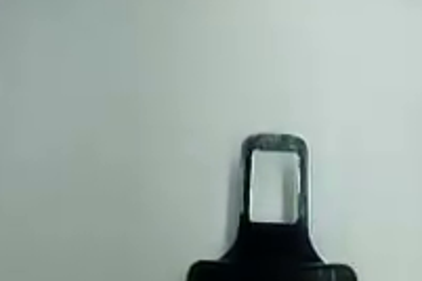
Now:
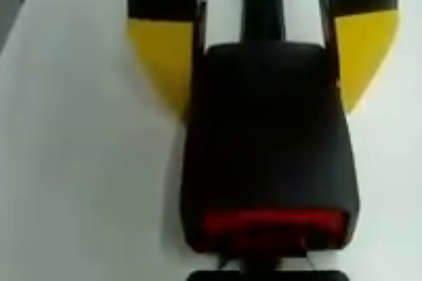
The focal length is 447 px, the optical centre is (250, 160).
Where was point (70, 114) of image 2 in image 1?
out of view
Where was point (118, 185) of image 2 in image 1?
out of view
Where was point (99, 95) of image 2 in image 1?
out of view
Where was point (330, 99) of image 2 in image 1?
out of view
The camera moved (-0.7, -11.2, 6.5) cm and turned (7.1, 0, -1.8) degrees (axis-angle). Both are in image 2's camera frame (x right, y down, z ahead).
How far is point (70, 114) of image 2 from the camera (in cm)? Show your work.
Match in image 1: out of view, so can't triangulate
Depth ≈ 17.2 cm
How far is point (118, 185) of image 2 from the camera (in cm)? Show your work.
Match in image 1: out of view, so can't triangulate
Depth ≈ 15.6 cm
